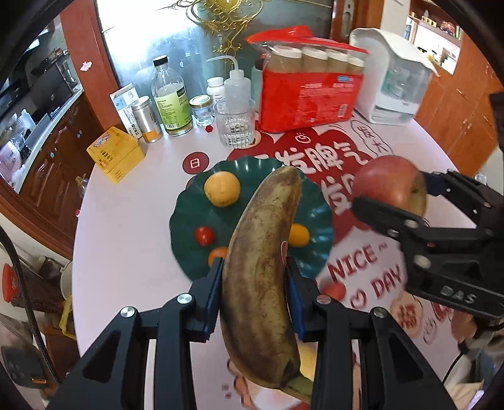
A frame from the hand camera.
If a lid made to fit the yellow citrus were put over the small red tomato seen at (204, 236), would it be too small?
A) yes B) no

B

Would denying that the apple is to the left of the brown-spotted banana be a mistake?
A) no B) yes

A

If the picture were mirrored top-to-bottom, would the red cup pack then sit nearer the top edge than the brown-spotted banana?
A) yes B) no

B

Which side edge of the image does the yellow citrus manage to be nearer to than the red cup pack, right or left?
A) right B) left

B

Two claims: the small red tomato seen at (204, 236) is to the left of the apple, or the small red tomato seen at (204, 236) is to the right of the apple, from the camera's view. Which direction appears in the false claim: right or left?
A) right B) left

A

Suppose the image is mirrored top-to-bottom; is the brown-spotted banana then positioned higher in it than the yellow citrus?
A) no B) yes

B

